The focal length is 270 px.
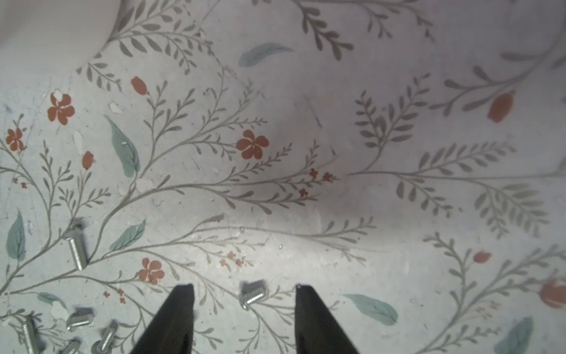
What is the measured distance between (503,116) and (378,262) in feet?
0.25

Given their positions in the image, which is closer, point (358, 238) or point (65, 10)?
point (65, 10)

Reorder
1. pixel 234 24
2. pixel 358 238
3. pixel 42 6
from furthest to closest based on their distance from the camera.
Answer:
pixel 358 238 → pixel 234 24 → pixel 42 6

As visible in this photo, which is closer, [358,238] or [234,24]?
[234,24]

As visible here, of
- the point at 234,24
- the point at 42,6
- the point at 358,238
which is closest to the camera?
the point at 42,6

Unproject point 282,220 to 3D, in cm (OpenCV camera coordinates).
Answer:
(-0.1, 1.9, 13.4)

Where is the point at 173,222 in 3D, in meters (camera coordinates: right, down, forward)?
(-0.059, 0.022, 0.137)

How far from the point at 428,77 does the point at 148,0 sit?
0.13 m

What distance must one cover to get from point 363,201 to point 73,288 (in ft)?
0.56

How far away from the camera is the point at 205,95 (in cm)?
12.0

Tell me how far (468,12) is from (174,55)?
12.4 cm

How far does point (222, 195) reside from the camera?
132mm

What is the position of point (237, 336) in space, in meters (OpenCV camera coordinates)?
(-0.026, 0.081, 0.152)

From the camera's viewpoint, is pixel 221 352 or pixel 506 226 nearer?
pixel 506 226

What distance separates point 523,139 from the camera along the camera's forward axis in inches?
4.83

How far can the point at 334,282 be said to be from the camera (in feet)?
0.46

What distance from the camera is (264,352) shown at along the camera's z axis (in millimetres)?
153

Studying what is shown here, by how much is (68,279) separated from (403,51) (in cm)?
21.1

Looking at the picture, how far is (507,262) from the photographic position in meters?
0.14

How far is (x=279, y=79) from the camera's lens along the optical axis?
11.8 cm

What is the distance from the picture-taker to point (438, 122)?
0.12 metres

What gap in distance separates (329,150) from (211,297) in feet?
0.32

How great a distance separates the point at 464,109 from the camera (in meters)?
0.12
